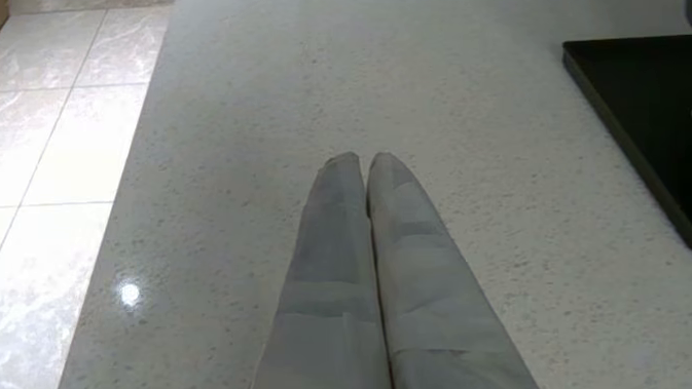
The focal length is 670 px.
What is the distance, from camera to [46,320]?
58.25 inches

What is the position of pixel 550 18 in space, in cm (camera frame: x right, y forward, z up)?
(20.2, 68.3, 17.4)

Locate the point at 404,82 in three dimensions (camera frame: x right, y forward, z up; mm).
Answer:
(51, 600, 99)

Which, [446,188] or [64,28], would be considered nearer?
[446,188]

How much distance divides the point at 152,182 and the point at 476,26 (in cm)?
36.2

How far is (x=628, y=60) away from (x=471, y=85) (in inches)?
5.26

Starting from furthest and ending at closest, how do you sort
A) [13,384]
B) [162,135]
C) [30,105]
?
[30,105] > [13,384] > [162,135]

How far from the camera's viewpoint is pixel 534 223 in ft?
1.507

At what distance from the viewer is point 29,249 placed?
1662 millimetres

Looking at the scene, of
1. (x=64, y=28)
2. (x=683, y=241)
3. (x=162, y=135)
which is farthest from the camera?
(x=64, y=28)

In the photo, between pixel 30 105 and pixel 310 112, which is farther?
pixel 30 105

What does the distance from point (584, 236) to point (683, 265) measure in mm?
60

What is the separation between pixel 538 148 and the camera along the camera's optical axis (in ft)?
1.713

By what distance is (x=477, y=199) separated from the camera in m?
0.479

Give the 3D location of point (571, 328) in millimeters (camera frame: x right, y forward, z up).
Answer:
(129, 390, -77)

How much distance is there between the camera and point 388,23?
687mm

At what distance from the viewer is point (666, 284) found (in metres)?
0.417

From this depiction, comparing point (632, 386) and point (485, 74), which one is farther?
point (485, 74)

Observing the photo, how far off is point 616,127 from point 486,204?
0.130 m

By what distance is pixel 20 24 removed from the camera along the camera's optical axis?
2.718m

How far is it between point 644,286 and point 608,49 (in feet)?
0.870

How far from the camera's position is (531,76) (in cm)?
60.3

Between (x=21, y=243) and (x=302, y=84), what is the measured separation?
1.358 m
